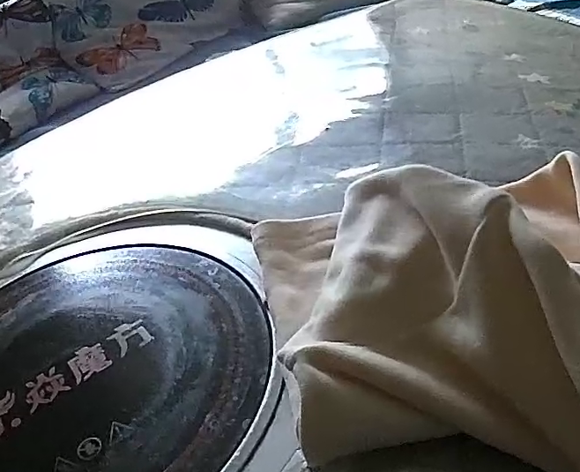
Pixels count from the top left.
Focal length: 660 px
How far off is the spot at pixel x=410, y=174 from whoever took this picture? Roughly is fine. roughly 27 cm
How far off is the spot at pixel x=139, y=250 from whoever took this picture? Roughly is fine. roughly 39 cm
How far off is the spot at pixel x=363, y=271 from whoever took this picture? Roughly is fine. roughly 27 cm
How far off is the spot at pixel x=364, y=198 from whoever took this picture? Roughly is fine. roughly 29 cm
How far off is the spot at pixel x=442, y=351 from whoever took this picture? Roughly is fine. roughly 24 cm
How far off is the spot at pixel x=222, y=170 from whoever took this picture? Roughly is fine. roughly 46 cm
